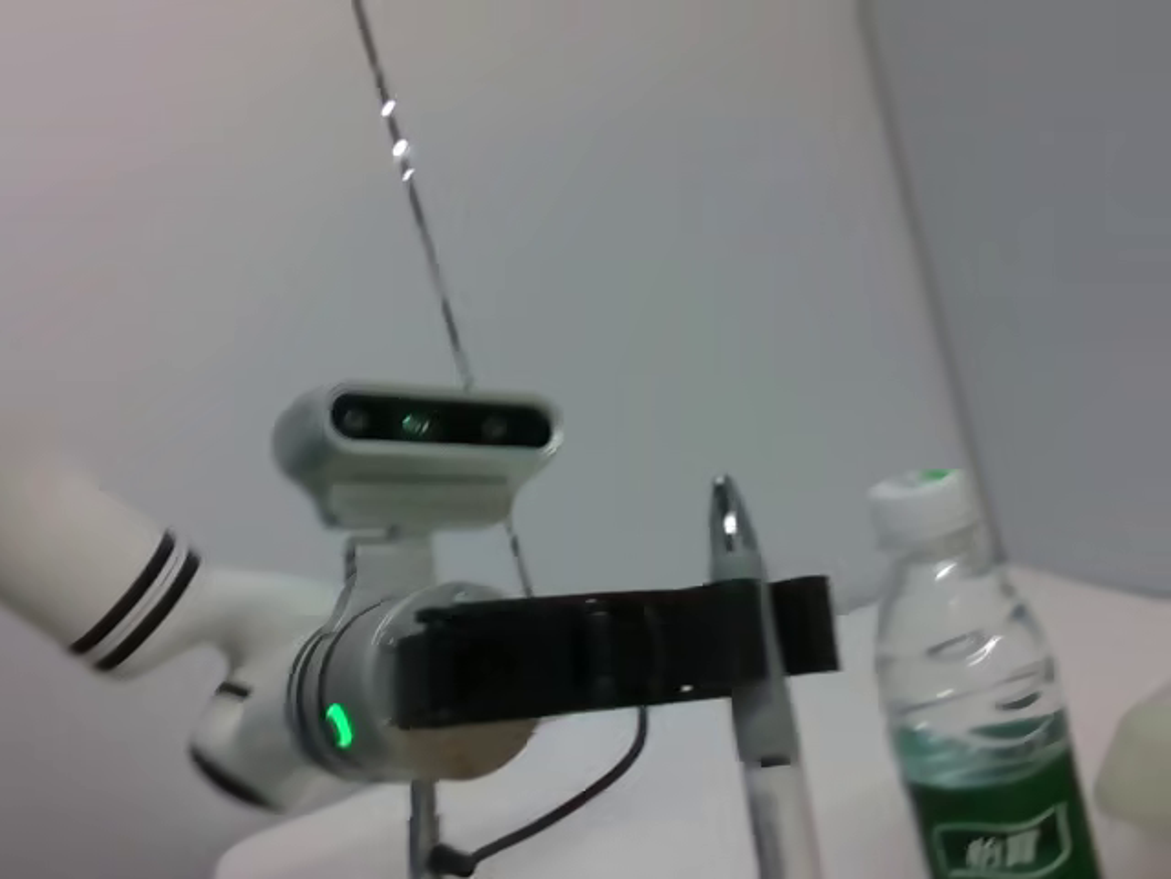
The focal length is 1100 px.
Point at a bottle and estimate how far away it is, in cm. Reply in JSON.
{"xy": [977, 724], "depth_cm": 36.8}
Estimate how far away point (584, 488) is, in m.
0.827
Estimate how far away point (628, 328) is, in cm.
82.6
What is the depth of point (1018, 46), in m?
0.682
